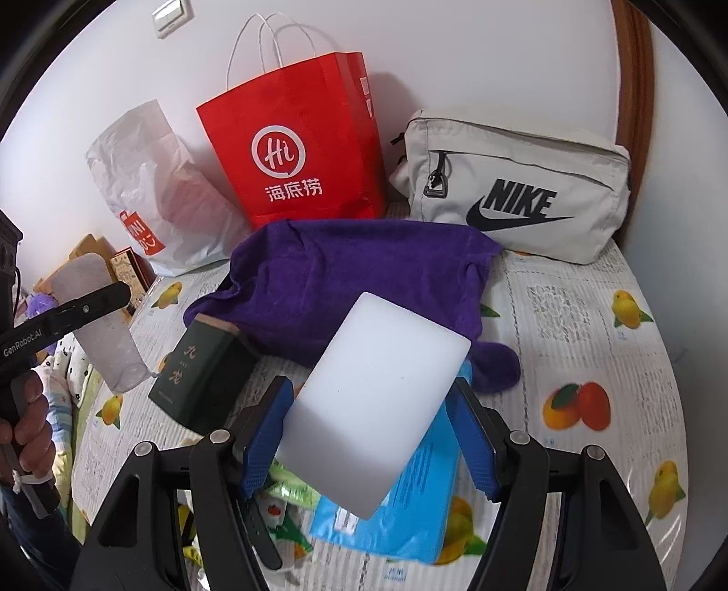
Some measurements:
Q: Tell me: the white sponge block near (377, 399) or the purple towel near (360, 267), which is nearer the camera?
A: The white sponge block, by the look of it.
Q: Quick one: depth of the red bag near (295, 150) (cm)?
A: Roughly 32.5 cm.
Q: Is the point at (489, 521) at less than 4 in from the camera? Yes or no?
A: No
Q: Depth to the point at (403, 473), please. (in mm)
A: Somewhere near 158 mm.
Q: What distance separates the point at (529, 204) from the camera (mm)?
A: It's 290 mm away.
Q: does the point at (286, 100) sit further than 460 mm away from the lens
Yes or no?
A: No
